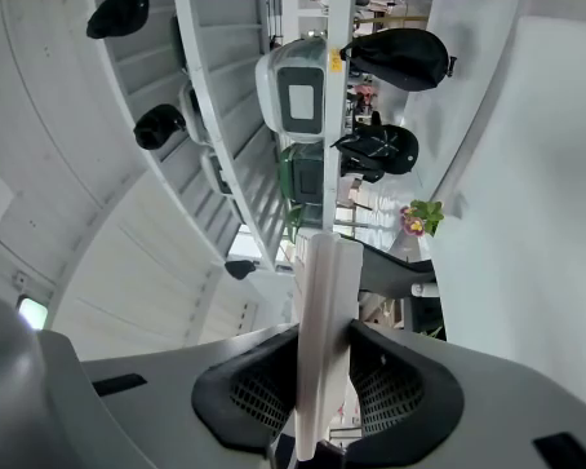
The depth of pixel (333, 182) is 70.2 cm.
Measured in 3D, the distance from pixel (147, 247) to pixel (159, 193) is 58.3 cm.
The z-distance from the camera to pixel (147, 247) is 191.9 cm.
